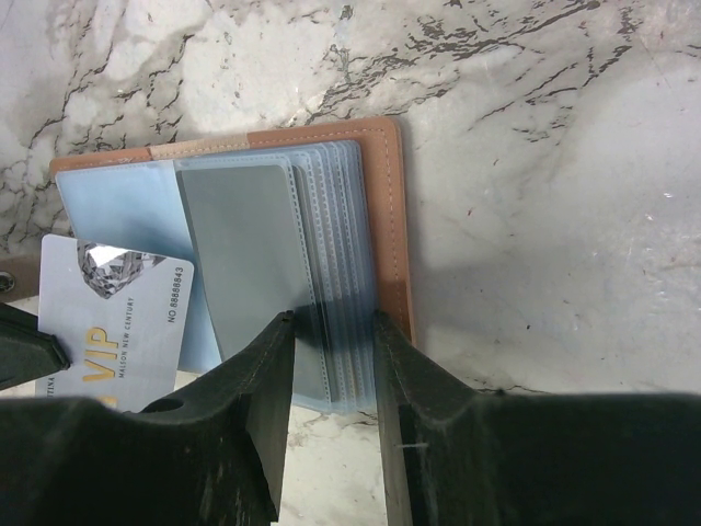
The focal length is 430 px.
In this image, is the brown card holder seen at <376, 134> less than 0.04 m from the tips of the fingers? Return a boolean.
false

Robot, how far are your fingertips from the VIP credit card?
0.09 m

